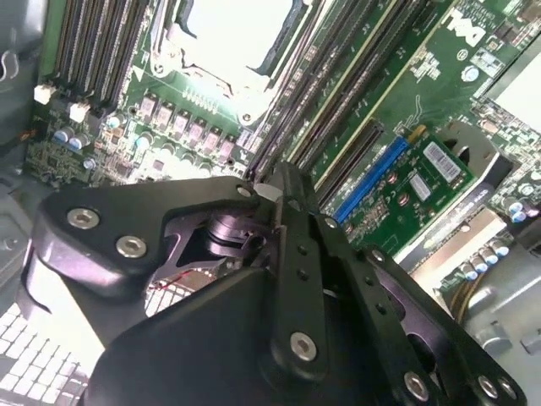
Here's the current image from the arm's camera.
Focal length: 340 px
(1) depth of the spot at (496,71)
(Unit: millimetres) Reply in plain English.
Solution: The depth of the spot at (496,71) is 177 millimetres.
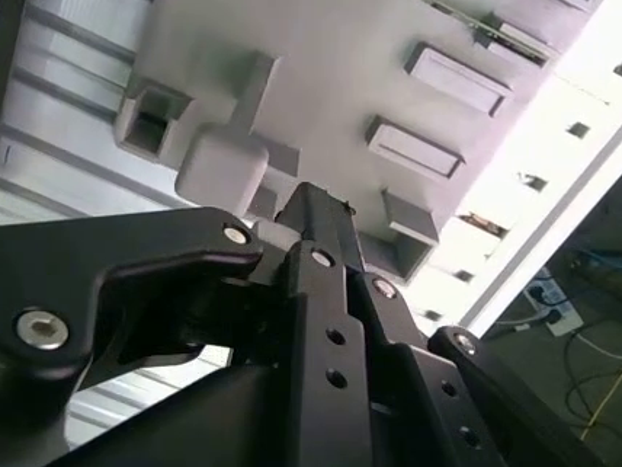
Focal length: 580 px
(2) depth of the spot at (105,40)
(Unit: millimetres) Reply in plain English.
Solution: The depth of the spot at (105,40) is 330 millimetres.
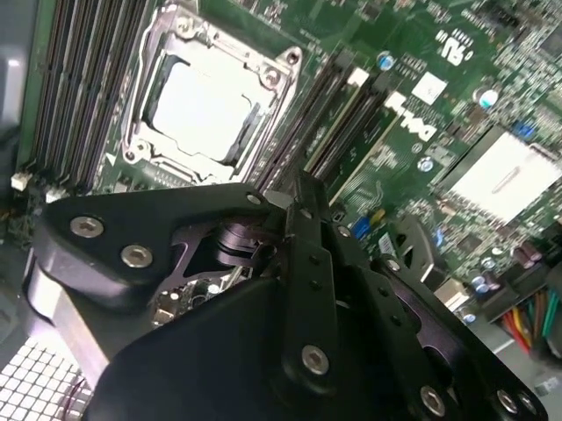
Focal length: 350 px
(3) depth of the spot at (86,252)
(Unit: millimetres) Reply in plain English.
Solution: The depth of the spot at (86,252) is 66 millimetres.
